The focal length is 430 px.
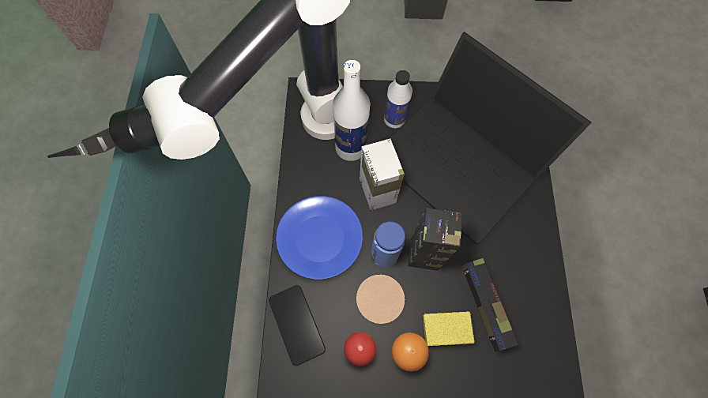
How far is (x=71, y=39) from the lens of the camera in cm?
200.2

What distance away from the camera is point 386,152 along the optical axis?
0.86 metres

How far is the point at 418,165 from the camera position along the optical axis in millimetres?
1017

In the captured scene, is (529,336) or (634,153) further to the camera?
(634,153)

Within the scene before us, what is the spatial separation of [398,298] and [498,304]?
0.667 feet

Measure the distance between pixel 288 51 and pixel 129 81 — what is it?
756 millimetres

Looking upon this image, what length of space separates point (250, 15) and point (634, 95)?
2025mm

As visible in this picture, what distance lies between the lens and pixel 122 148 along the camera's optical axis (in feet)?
2.33

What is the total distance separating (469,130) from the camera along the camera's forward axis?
1054 millimetres

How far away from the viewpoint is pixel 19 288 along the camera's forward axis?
5.455ft

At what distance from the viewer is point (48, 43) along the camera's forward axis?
208.8 centimetres

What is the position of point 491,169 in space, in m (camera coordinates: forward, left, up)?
(1.015, -0.324, 0.070)

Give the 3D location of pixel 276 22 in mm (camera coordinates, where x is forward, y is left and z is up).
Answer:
(660, 118, 272)

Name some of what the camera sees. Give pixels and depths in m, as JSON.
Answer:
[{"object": "bottle", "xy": [351, 114], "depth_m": 0.851}, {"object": "coaster", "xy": [380, 298], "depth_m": 0.911}, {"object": "box", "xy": [380, 174], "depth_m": 0.841}, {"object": "plate", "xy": [319, 237], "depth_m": 0.958}]

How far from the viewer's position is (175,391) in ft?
3.59

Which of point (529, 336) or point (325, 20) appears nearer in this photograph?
point (325, 20)

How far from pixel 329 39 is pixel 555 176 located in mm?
1441

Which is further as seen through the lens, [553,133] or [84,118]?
[84,118]
